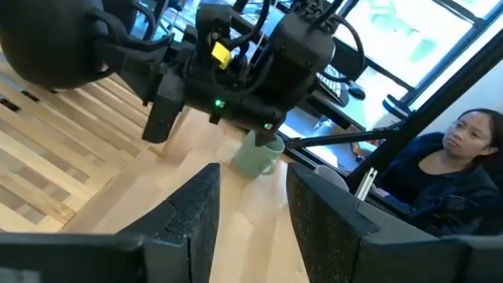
### Give the straight-line distance between the black mug at [52, 18] and the tool tip. In mm, please.
Distance from the claw tips to the black mug at [52, 18] is estimated at 281 millimetres.

### What lateral and vertical jog brings the TCP onto the line toward the handle at [96, 15]? In mm, please.
To center the handle at [96, 15] on the tool axis, the gripper moves 144 millimetres left and 56 millimetres up.

### Determine if the end effector, advanced 400 millimetres along its pointing direction, would still be short of the handle at [96, 15].
No

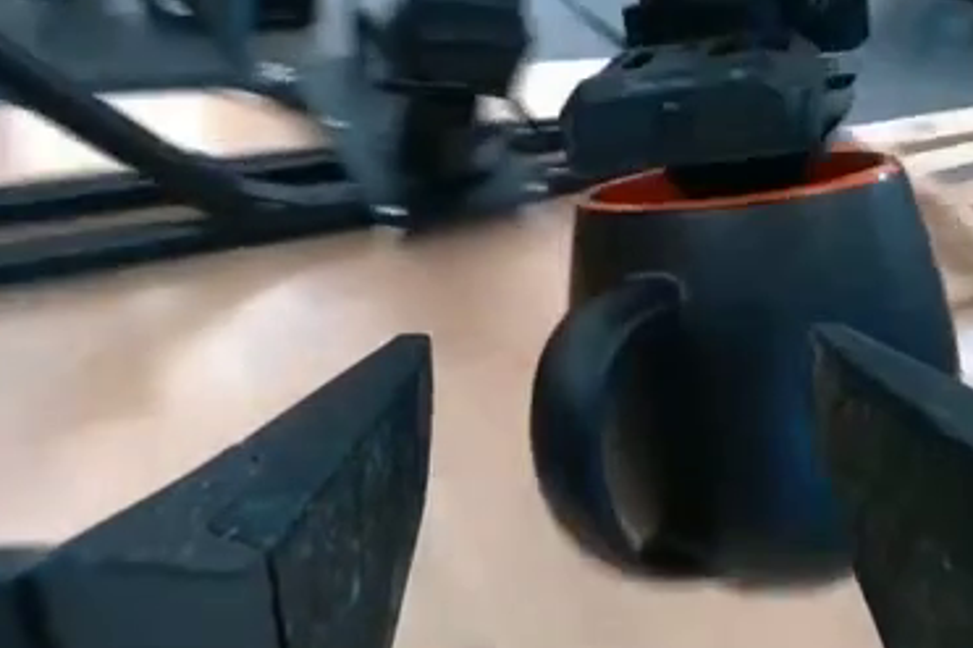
### Give the straight-line distance between the black mug at [675, 394] and the tool tip. In mm, please.
Distance from the claw tips to the black mug at [675, 394] is estimated at 85 millimetres.

### Determine if the end effector, advanced 200 millimetres along its pointing direction, would still be short of the handle at [609, 331].
No

